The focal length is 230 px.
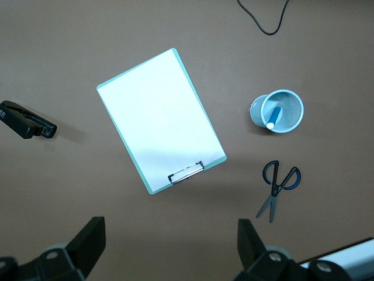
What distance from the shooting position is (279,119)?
21.80 inches

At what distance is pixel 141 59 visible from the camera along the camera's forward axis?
1.836ft

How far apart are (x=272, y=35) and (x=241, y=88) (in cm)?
14.7

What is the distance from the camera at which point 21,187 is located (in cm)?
59.8

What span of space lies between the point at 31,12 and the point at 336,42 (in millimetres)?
750

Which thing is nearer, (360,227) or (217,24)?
(217,24)

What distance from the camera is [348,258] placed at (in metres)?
0.574

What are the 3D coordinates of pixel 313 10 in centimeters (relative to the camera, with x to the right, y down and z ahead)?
(30.1, -31.5, 53.8)

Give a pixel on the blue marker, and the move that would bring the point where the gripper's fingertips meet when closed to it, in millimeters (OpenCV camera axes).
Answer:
(273,115), offset (197, -116, 327)

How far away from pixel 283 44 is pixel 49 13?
582 millimetres

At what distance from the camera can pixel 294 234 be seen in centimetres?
59.2

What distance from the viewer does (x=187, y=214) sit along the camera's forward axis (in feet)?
1.951

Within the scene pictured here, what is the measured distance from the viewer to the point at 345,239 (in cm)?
59.0

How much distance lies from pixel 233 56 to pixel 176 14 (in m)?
0.172

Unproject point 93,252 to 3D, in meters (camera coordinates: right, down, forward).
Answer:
(-0.056, 0.065, 0.132)

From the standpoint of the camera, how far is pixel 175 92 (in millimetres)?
564
